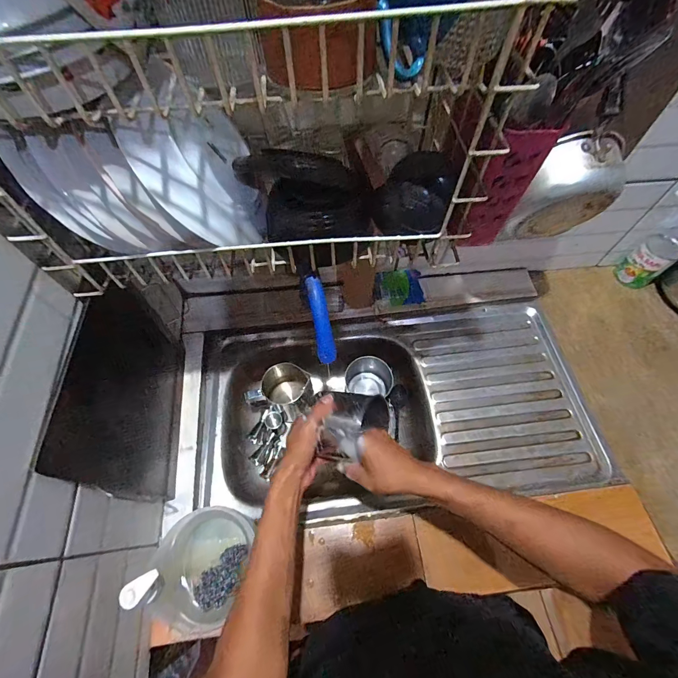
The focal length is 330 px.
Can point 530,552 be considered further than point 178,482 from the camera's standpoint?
No

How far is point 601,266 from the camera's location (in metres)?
0.82

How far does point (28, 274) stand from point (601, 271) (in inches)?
43.02

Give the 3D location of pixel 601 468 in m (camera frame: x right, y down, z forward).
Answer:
(0.479, 0.235, 0.604)

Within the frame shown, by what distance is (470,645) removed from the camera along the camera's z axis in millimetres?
447

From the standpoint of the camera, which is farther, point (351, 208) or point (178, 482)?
point (178, 482)

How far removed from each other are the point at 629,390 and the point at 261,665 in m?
0.78

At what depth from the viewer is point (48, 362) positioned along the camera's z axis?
35.3 centimetres

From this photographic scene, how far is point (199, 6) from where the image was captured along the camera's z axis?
10.75 inches

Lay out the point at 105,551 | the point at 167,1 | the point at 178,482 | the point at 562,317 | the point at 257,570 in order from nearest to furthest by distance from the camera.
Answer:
the point at 167,1, the point at 257,570, the point at 105,551, the point at 178,482, the point at 562,317

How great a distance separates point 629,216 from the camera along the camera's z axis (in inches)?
27.87

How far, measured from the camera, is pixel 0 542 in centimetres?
28.3

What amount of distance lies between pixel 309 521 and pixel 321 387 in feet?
1.04

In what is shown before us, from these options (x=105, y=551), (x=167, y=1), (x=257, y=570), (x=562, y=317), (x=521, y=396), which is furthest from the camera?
(x=562, y=317)

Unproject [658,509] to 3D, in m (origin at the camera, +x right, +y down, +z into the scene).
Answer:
(0.554, 0.296, 0.576)

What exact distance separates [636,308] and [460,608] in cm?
73.8

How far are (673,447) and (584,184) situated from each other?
0.53 meters

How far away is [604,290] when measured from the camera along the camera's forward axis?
0.77 metres

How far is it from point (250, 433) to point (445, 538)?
42.1 centimetres

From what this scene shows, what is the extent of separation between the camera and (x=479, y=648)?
1.460ft

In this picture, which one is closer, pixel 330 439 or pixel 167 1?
pixel 167 1

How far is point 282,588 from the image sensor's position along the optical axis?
1.207 ft

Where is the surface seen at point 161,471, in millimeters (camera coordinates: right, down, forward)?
(-304, 227, 568)
